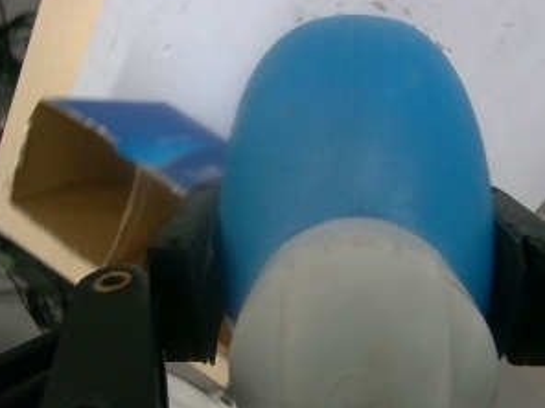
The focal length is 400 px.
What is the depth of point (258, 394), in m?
0.056
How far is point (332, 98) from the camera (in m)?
0.081
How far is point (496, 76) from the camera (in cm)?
36.6
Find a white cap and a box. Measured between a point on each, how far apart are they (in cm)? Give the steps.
White cap: at (363, 337), depth ≈ 5.5 cm
Box: at (94, 149), depth ≈ 39.4 cm
Difference across the image ≈ 22.2 cm
Depth difference = 39.4 - 5.5 = 33.9 cm
Distance = sqrt(difference across the image^2 + depth difference^2) = sqrt(22.2^2 + 33.9^2) = 40.5 cm
